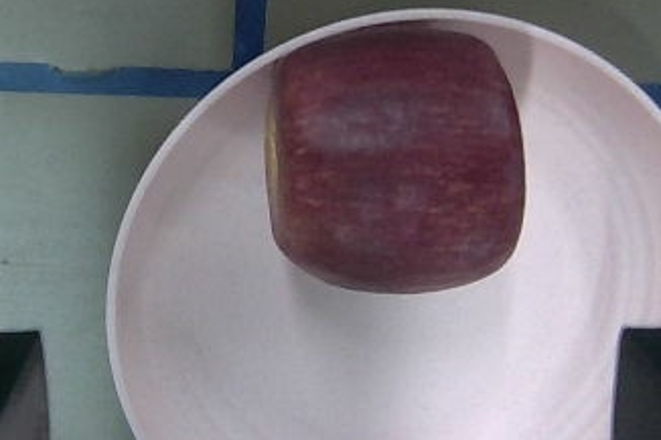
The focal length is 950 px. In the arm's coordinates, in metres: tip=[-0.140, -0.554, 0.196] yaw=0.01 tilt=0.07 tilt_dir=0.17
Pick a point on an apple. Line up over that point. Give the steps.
Apple: at (396, 161)
Spot straight below the gripper: (289, 215)
Error right in the picture ≈ 0.025 m
Error up in the picture ≈ 0.015 m
Picture right, in the arm's axes = (cos(yaw), sin(yaw)) = (cos(0.01), sin(0.01)) = (1.000, 0.010)
Picture up, in the arm's axes = (-sin(yaw), cos(yaw)) = (-0.010, 1.000)
Move = error right * picture right + error up * picture up = 0.025 * (1.000, 0.010) + 0.015 * (-0.010, 1.000) = (0.025, 0.015) m
New position = tip + move = (-0.140, -0.554) + (0.025, 0.015) = (-0.115, -0.539) m
Distance to move = sqrt(0.025^2 + 0.015^2) = 0.029 m
Lined up to begin with (within 0.02 m)? 0.029 >= 0.02, so no
